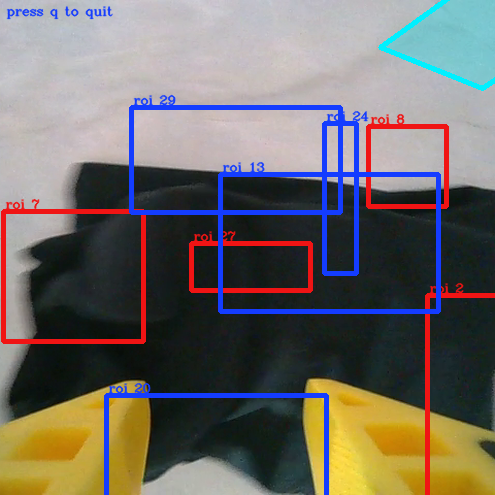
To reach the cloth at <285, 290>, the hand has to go right.
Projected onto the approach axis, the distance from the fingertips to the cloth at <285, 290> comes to 132 millimetres.
